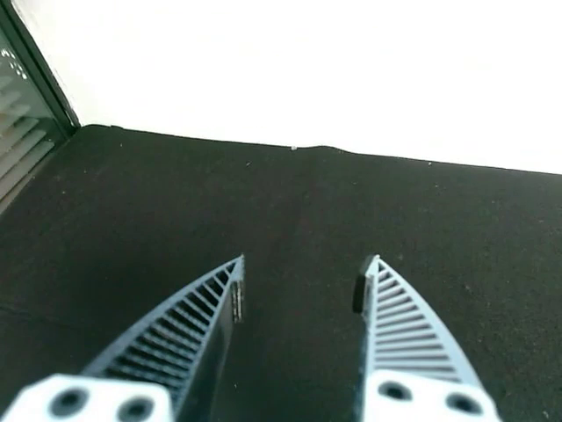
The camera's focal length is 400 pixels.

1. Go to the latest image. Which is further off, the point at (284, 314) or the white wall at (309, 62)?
The farther one is the white wall at (309, 62).
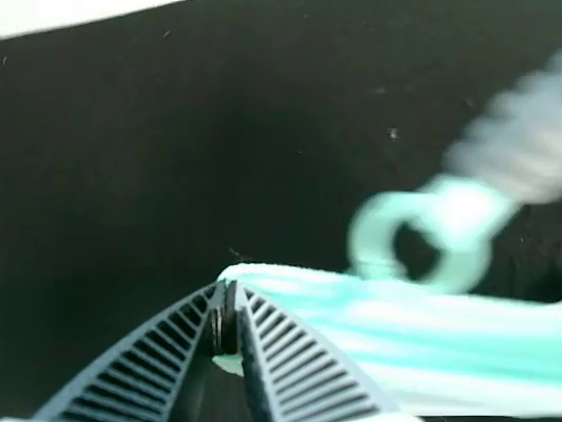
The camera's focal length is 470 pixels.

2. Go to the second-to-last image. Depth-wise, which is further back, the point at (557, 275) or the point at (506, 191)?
That's the point at (506, 191).
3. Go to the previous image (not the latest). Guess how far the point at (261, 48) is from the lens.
The depth is 0.464 metres.
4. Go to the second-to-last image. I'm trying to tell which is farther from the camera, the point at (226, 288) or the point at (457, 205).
The point at (457, 205), I'd say.
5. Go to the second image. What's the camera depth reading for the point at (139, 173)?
I'd say 0.417 metres.
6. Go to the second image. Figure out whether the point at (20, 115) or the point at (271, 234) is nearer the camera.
Closer: the point at (271, 234)
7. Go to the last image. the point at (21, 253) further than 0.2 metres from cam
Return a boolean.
True
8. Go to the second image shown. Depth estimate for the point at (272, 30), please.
It's 0.453 metres away.
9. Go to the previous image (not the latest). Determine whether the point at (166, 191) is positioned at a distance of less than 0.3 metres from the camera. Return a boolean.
False
